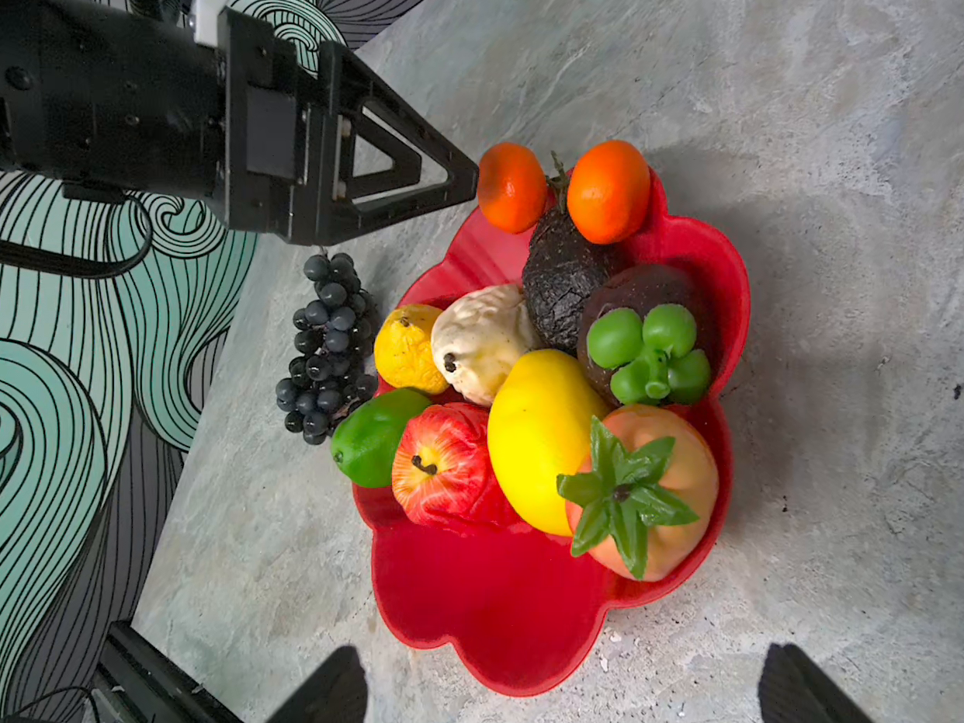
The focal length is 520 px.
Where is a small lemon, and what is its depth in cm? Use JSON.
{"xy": [402, 345], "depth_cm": 31.9}
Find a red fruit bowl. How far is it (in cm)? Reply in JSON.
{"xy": [485, 590], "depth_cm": 27.7}
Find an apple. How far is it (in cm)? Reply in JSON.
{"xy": [449, 493], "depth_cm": 26.3}
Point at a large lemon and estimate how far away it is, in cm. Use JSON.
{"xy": [547, 406], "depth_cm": 24.0}
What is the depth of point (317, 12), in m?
0.696
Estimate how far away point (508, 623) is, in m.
0.252
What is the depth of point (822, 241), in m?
0.250
